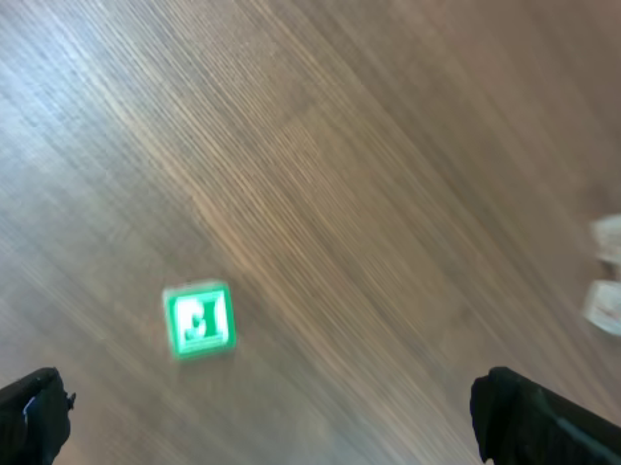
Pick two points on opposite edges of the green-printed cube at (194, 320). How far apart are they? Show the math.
Real size ≈ 3.0 cm
Opposite edges: (167, 325), (232, 314)
Apparent size = √((232 - 167)² + (325 - 314)²) = 66 px
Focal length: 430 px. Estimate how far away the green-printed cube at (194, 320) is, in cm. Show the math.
Depth = focal length × real size / apparent size = 430 × 3.0 / 66 = 19.5 cm
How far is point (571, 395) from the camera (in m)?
0.30
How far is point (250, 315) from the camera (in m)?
0.23
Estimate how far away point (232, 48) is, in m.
0.23
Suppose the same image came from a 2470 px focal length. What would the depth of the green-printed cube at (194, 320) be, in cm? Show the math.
Depth = focal length × real size / apparent size = 2470 × 3.0 / 66 = 112.3 cm
